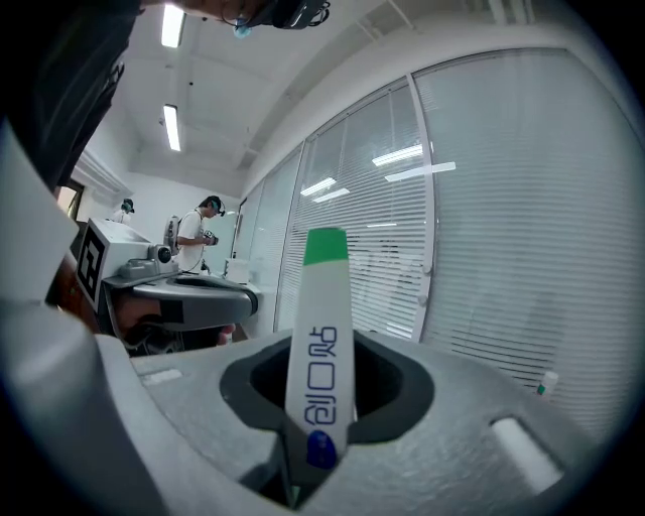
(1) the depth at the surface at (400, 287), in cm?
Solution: 54.6 centimeters
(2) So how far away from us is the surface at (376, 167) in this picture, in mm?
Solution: 699 millimeters
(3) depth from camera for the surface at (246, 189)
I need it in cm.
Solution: 304.1 centimeters
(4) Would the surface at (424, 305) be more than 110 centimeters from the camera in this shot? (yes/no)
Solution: No
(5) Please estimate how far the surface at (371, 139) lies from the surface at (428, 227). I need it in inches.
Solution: 24.9 inches
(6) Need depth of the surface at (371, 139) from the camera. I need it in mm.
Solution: 742 millimeters
